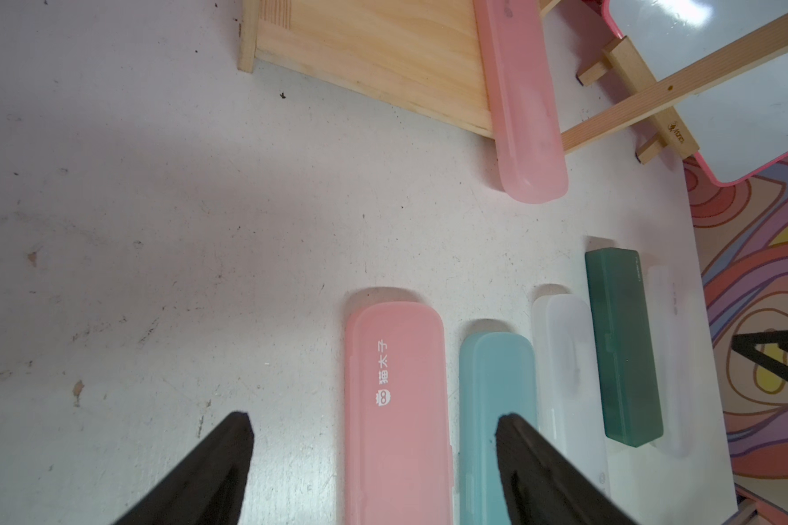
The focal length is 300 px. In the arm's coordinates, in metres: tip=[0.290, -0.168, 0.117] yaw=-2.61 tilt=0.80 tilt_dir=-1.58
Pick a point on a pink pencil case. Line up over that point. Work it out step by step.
Pink pencil case: at (397, 430)
Going straight down, the gripper lands at: (299, 379)
Offset right in the image ≈ 0.062 m
Offset up in the image ≈ -0.032 m
Image right, in the arm's axes = (cos(yaw), sin(yaw)) = (cos(-2.61), sin(-2.61)) = (-0.862, -0.507)
Image up, in the arm's axes = (-sin(yaw), cos(yaw)) = (0.507, -0.862)
Move = offset right × image right + offset up × image up = 0.062 × (-0.862, -0.507) + (-0.032) × (0.507, -0.862) = (-0.070, -0.004) m
Target = tip + move = (0.290, -0.168) + (-0.070, -0.004) = (0.220, -0.172) m
Length of the move = √((-0.070)² + (-0.004)²) = 0.070 m
Lined up already (within 0.02 m)? 0.070 ≥ 0.02, so no
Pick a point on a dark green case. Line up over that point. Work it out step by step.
Dark green case: at (614, 271)
Going straight down, the gripper lands at: (299, 379)
Offset right in the image ≈ 0.342 m
Offset up in the image ≈ 0.087 m
Image right, in the arm's axes = (cos(yaw), sin(yaw)) = (cos(-2.61), sin(-2.61)) = (-0.862, -0.507)
Image up, in the arm's axes = (-sin(yaw), cos(yaw)) = (0.507, -0.862)
Move = offset right × image right + offset up × image up = 0.342 × (-0.862, -0.507) + 0.087 × (0.507, -0.862) = (-0.251, -0.248) m
Target = tip + move = (0.290, -0.168) + (-0.251, -0.248) = (0.039, -0.416) m
Length of the move = √((-0.251)² + (-0.248)²) = 0.353 m
Lined up already (within 0.02 m)? 0.353 ≥ 0.02, so no
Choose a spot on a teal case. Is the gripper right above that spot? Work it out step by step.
Teal case: at (495, 356)
Going straight down, the gripper lands at: (299, 379)
Offset right in the image ≈ 0.155 m
Offset up in the image ≈ 0.007 m
Image right, in the arm's axes = (cos(yaw), sin(yaw)) = (cos(-2.61), sin(-2.61)) = (-0.862, -0.507)
Image up, in the arm's axes = (-sin(yaw), cos(yaw)) = (0.507, -0.862)
Move = offset right × image right + offset up × image up = 0.155 × (-0.862, -0.507) + 0.007 × (0.507, -0.862) = (-0.130, -0.085) m
Target = tip + move = (0.290, -0.168) + (-0.130, -0.085) = (0.160, -0.253) m
Length of the move = √((-0.130)² + (-0.085)²) = 0.155 m
Lined up (within 0.02 m)? 0.155 ≥ 0.02, so no
